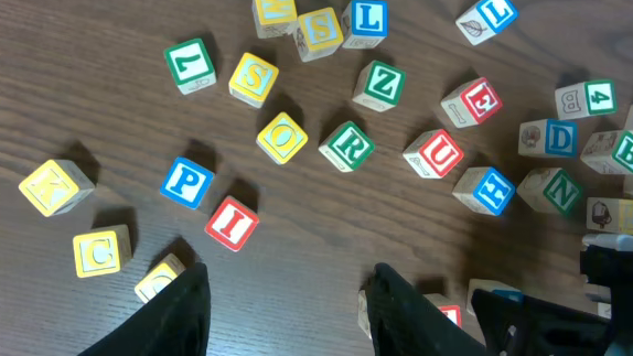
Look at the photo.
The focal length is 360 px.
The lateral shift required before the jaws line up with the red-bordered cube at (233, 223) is 3.9 cm to the left.
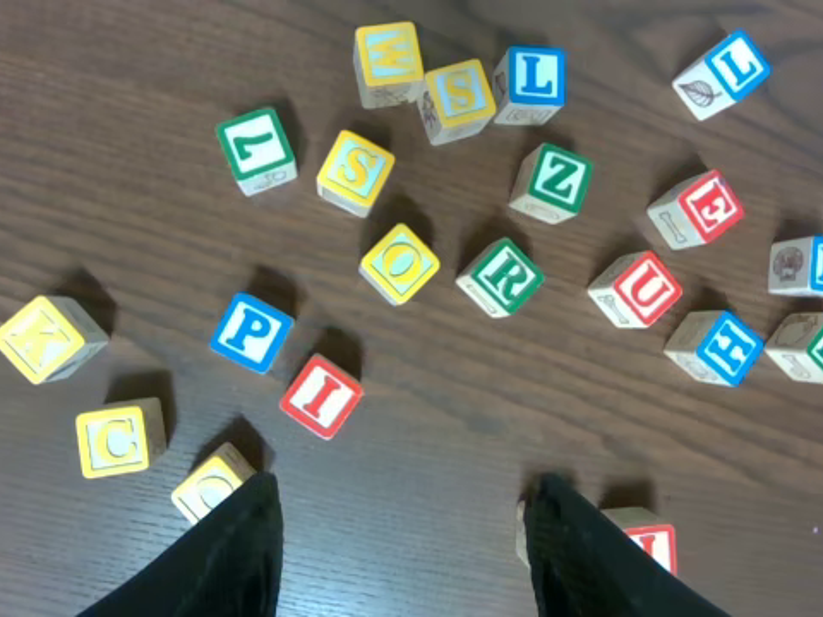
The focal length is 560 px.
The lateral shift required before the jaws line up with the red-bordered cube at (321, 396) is 3.7 cm to the left.
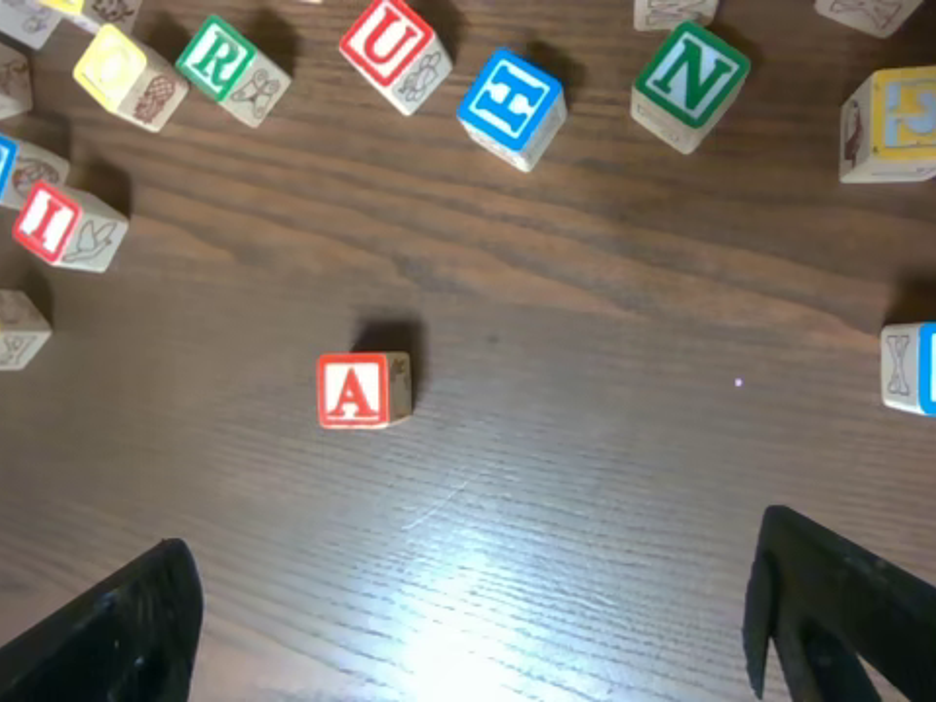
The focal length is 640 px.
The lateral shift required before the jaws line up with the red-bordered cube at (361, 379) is 3.9 cm to the left.
